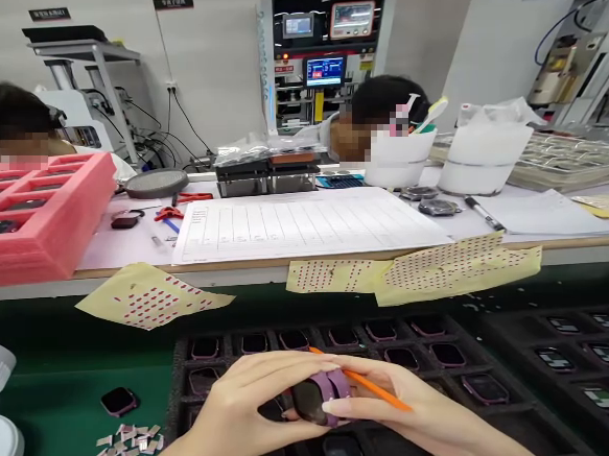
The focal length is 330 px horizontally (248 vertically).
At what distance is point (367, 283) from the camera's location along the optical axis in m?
0.40

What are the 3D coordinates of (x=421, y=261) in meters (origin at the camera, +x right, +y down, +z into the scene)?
(0.129, 0.052, 0.395)

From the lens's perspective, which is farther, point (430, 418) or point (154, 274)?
point (154, 274)

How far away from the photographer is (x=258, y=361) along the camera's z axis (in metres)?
0.23

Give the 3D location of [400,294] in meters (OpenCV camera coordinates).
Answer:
(0.119, 0.113, 0.429)

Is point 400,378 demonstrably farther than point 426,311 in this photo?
No

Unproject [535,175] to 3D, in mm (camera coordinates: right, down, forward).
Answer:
(330, -92, 576)

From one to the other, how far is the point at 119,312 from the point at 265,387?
0.873 ft

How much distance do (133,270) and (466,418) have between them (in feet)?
1.09

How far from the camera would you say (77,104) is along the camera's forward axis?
198.5 cm

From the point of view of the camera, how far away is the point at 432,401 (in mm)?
211

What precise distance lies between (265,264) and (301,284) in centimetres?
6.3

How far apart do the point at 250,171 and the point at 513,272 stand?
0.41 meters

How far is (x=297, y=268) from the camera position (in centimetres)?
36.9

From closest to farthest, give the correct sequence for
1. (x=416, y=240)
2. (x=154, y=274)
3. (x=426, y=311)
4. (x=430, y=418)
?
1. (x=430, y=418)
2. (x=154, y=274)
3. (x=416, y=240)
4. (x=426, y=311)

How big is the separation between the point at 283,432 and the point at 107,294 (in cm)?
27.9

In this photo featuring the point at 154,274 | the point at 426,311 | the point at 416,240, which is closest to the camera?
the point at 154,274

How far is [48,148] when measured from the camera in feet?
3.23

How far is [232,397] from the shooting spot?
19.4cm

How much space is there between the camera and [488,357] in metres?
0.47

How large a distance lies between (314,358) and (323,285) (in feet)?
0.55

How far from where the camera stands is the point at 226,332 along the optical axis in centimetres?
48.9

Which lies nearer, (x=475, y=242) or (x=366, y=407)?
(x=366, y=407)
